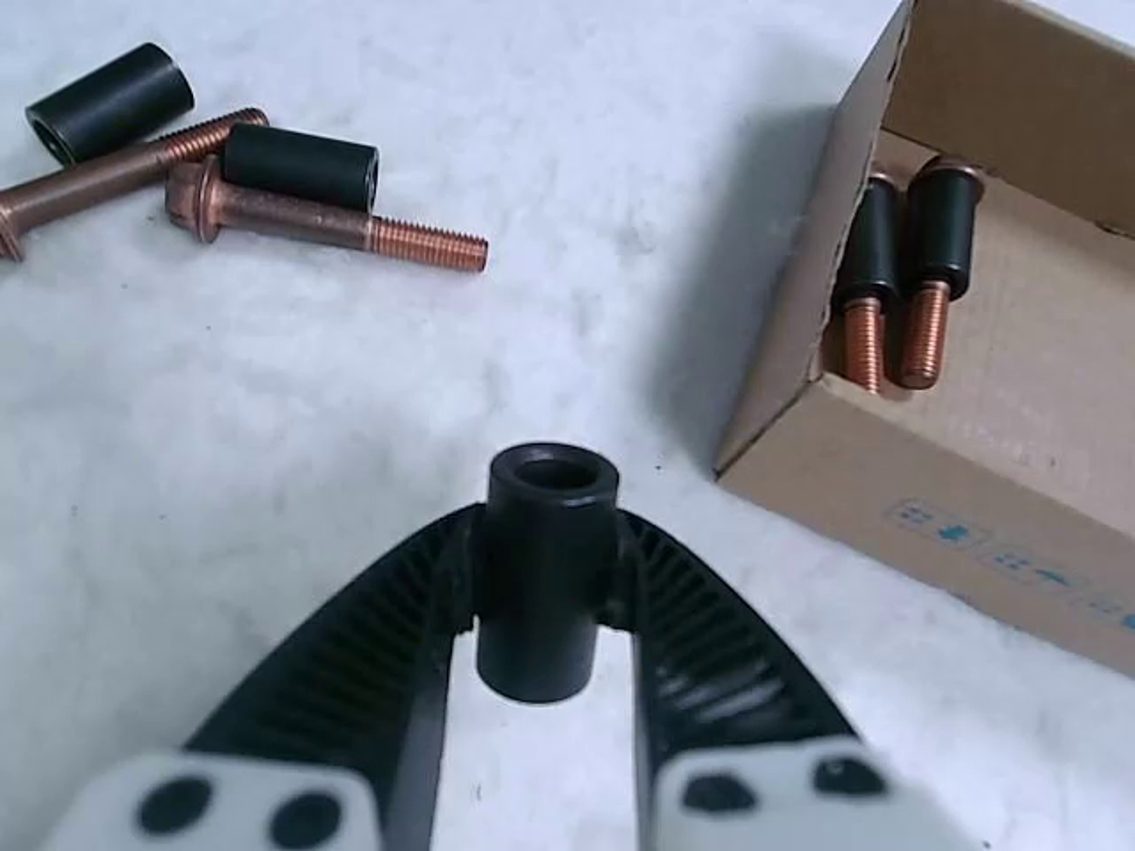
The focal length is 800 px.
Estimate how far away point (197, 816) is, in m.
0.07
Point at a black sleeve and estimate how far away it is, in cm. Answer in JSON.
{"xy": [547, 506], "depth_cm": 11.4}
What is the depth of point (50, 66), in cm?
21.3
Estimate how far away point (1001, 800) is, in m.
0.17
